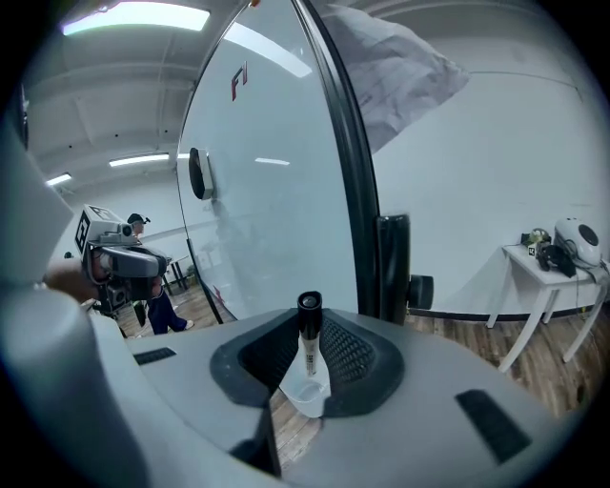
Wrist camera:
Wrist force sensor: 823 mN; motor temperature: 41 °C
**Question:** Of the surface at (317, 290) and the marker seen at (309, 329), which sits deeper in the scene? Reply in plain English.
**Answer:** The surface at (317, 290) is further away.

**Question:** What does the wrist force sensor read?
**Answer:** The wrist force sensor reads 823 mN.

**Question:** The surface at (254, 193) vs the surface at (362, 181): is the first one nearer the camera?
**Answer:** nope

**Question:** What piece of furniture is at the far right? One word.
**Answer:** Table

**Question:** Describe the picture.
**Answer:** A fisheye view from a gripper shows a whiteboard in a white-walled room with a wood-look floor, a small white table on the right and a person in the background on the left.

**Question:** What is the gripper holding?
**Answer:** The gripper is holding a marker with a black cap between its fingers.

